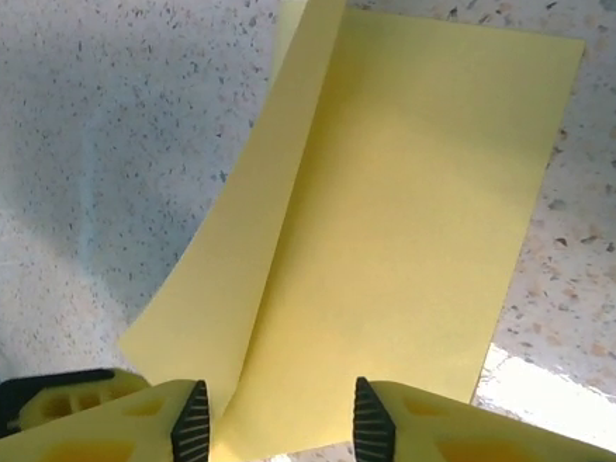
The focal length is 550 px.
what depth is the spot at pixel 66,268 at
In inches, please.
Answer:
13.2
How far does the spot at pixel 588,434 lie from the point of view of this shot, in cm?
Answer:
13.0
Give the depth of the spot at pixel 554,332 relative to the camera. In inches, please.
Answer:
5.2
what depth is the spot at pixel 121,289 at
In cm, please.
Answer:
28.5
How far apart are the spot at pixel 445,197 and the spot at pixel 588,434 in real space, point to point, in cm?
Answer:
6.3
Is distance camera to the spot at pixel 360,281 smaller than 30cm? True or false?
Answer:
true
